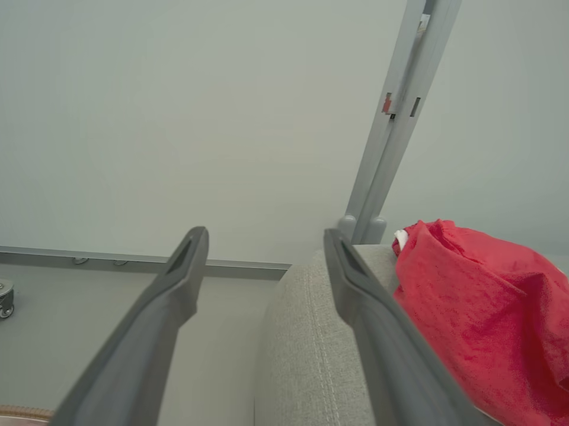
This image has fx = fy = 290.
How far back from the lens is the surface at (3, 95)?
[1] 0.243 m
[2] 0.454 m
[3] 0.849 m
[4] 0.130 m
2

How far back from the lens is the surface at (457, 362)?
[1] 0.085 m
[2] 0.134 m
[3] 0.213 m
3

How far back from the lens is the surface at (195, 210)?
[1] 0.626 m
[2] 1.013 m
1

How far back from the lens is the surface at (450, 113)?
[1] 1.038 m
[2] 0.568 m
2

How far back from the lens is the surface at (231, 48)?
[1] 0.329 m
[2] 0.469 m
2

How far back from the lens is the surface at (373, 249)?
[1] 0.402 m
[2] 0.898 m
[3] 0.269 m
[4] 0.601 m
1

